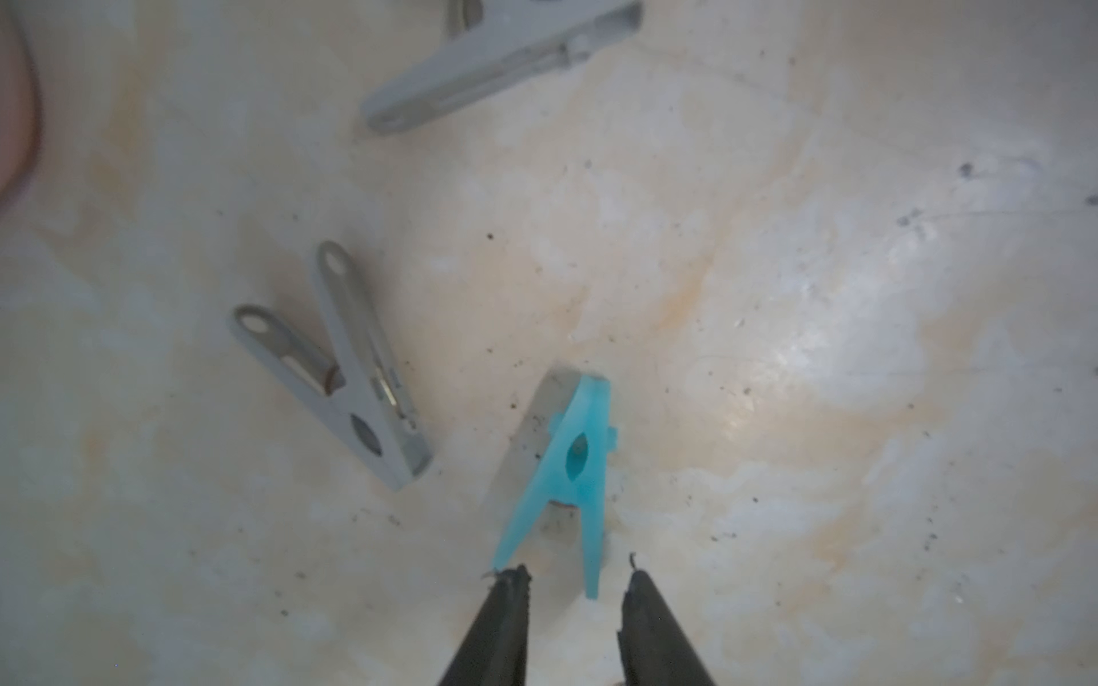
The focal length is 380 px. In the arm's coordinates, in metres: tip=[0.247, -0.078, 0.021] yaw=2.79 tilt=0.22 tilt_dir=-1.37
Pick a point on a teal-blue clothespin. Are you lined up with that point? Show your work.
Teal-blue clothespin: at (572, 469)
Going straight down, the gripper lands at: (566, 546)
Error right in the picture ≈ 0.003 m
Error up in the picture ≈ 0.028 m
Picture right, in the arm's axes = (cos(yaw), sin(yaw)) = (cos(2.79), sin(2.79)) = (-0.939, 0.344)
Picture up, in the arm's axes = (-sin(yaw), cos(yaw)) = (-0.344, -0.939)
Move = error right * picture right + error up * picture up = 0.003 * (-0.939, 0.344) + 0.028 * (-0.344, -0.939) = (-0.012, -0.025) m
Target = tip + move = (0.247, -0.078) + (-0.012, -0.025) = (0.235, -0.103) m
Distance to move = sqrt((-0.012)^2 + (-0.025)^2) = 0.028 m
Lined up (within 0.02 m)? 0.028 >= 0.02, so no
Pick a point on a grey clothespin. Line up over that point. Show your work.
Grey clothespin: at (345, 368)
Going straight down, the gripper lands at: (566, 546)
Error right in the picture ≈ -0.048 m
Error up in the picture ≈ 0.050 m
Picture right, in the arm's axes = (cos(yaw), sin(yaw)) = (cos(2.79), sin(2.79)) = (-0.939, 0.344)
Picture up, in the arm's axes = (-sin(yaw), cos(yaw)) = (-0.344, -0.939)
Move = error right * picture right + error up * picture up = -0.048 * (-0.939, 0.344) + 0.050 * (-0.344, -0.939) = (0.028, -0.063) m
Target = tip + move = (0.247, -0.078) + (0.028, -0.063) = (0.275, -0.141) m
Distance to move = sqrt(0.028^2 + (-0.063)^2) = 0.069 m
Lined up to begin with (within 0.02 m)? 0.069 >= 0.02, so no
